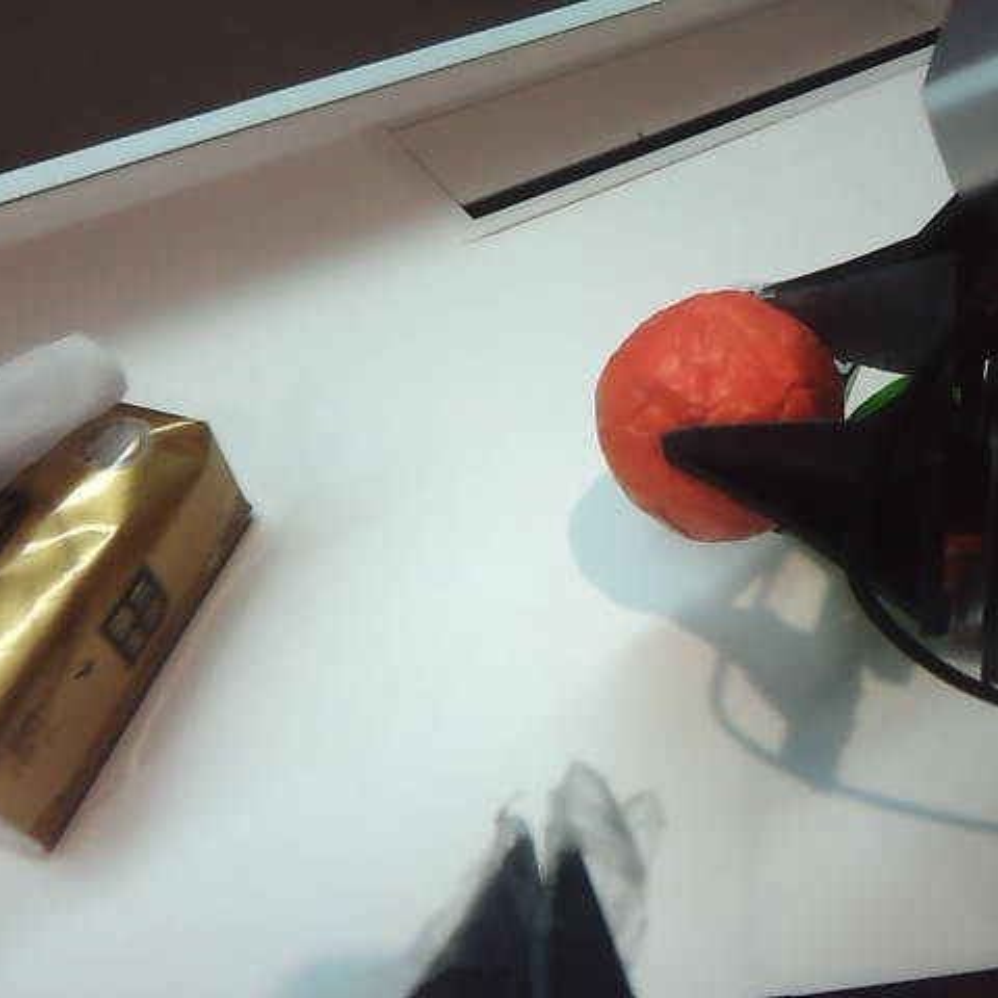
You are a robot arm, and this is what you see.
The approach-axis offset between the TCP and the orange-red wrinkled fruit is 179 mm.
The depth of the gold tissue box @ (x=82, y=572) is 288 mm.
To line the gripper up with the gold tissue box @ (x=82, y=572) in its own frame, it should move 160 mm left and 79 mm down.
